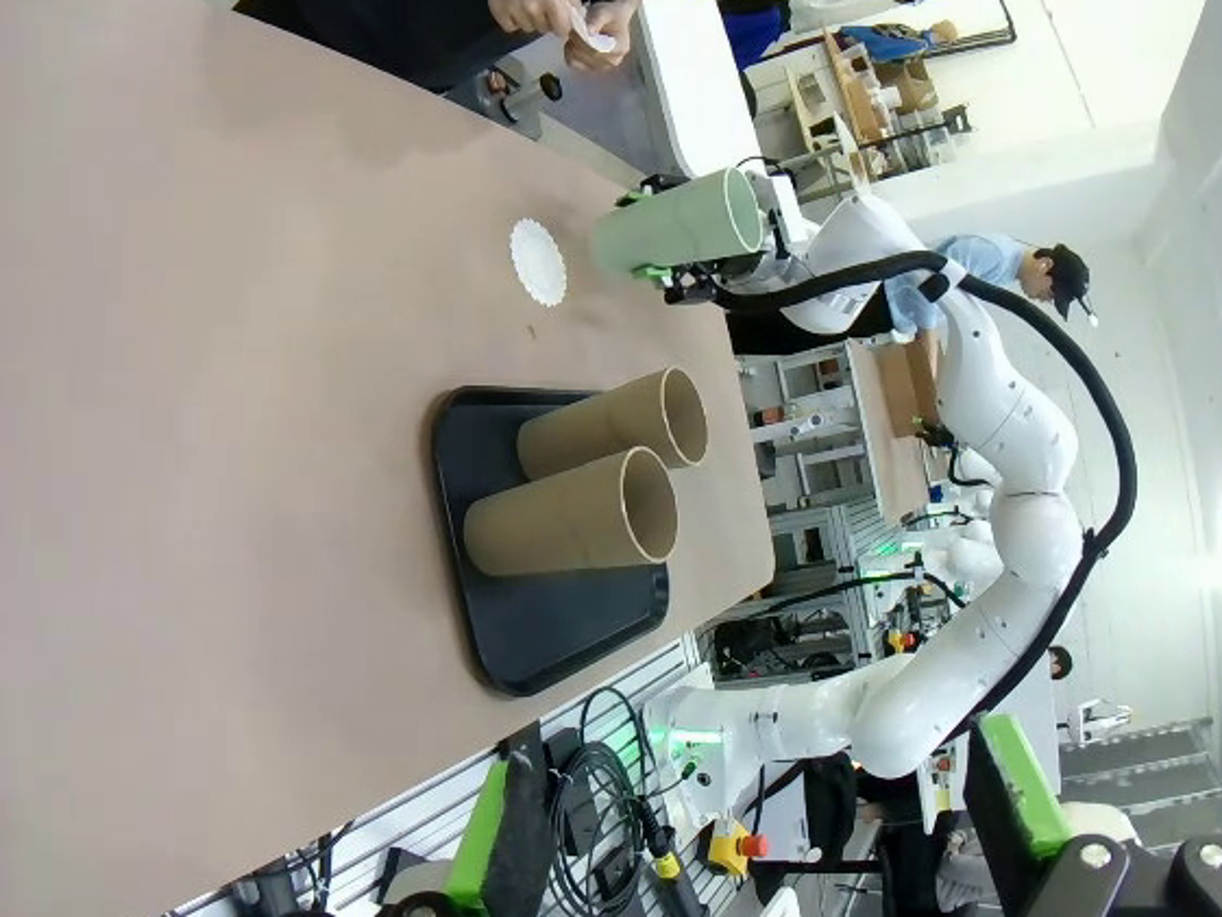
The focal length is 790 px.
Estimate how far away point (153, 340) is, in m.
0.377
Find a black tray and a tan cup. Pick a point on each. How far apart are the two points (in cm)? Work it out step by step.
Black tray: pixel (539, 626), depth ~ 68.0 cm
Tan cup: pixel (602, 512), depth ~ 54.9 cm
Gap in the image plane ~ 12.4 cm
Depth gap = 68.0 - 54.9 = 13.1 cm
Straight-line distance = sqrt(gap in the image plane**2 + depth gap**2) = sqrt(12.4**2 + 13.1**2) = 18.0 cm
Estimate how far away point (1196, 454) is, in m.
4.300
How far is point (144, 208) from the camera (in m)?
0.369
